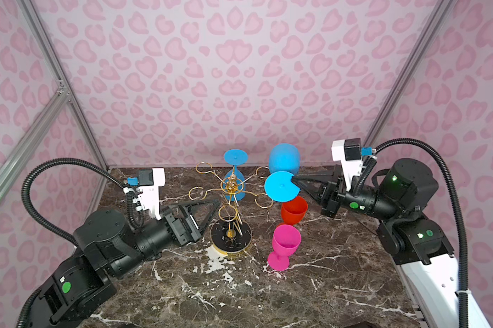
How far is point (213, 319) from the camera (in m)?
0.814
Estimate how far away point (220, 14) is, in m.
0.812
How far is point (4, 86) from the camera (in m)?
0.708
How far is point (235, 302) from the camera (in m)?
0.846
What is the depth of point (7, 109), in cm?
72.3
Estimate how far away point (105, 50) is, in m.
0.874
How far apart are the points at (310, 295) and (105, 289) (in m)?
0.692
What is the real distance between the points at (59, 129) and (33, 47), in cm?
25.9
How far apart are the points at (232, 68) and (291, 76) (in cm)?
21.4
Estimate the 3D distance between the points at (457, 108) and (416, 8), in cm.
32.2
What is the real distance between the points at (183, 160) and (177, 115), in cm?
23.9
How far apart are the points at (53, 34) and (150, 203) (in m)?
0.753
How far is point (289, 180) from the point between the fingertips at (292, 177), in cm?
0.9
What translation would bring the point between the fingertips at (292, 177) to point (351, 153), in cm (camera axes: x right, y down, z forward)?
7.7, -4.0, -9.1
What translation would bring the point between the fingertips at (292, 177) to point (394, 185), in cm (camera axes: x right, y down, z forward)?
13.7, 1.7, -11.7
